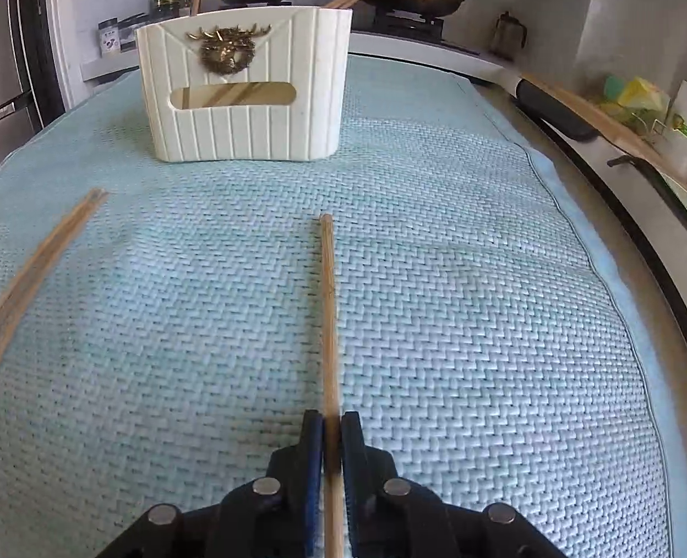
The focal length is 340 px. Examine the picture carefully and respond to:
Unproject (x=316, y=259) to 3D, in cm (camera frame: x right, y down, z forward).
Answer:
(-1.5, -1.1, 18.5)

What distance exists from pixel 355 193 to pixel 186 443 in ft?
0.615

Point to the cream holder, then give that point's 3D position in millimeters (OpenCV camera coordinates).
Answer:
(246,92), at (-68, -140, 215)

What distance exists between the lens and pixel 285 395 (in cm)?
13.0

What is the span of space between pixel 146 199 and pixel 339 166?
149mm

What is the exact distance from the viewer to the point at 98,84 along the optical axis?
61.8 centimetres

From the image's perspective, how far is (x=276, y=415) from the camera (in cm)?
12.4

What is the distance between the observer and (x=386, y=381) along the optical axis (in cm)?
13.9

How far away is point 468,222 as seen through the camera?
0.229 m

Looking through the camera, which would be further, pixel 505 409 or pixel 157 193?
pixel 157 193

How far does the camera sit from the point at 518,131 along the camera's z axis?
421 mm

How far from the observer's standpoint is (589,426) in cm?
13.0

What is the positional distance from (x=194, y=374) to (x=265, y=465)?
0.050 m

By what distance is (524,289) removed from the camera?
18.7cm

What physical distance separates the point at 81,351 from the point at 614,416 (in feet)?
0.942

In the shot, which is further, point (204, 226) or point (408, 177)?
point (408, 177)

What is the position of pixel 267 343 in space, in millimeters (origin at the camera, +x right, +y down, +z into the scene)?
(-34, 28, 146)

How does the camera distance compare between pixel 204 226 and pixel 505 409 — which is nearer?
pixel 505 409
